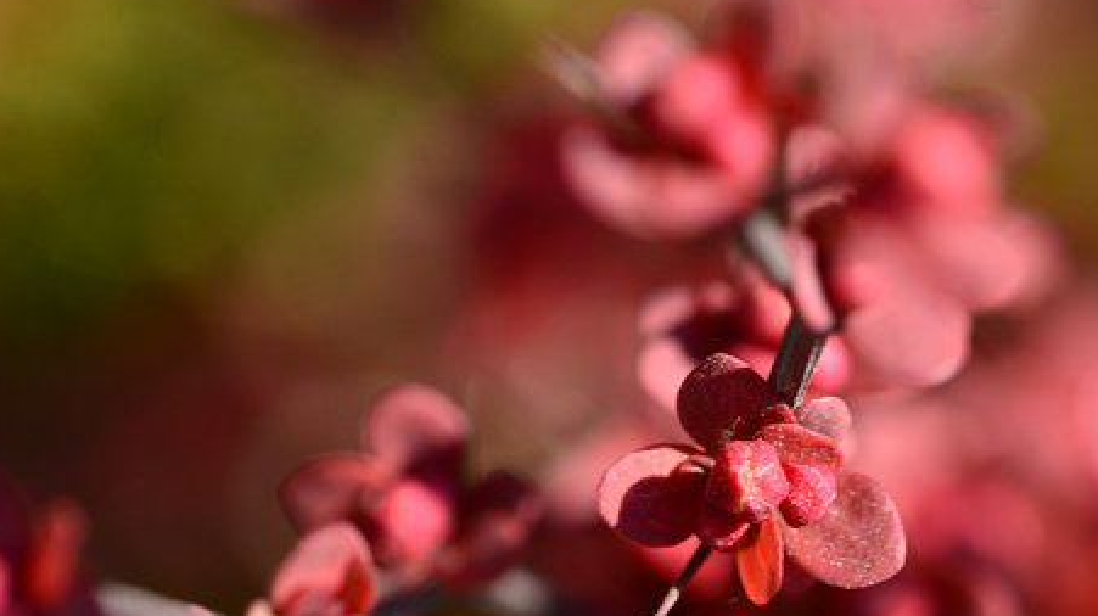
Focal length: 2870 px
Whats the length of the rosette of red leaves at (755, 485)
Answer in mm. 19
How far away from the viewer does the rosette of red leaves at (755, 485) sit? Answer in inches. 7.2
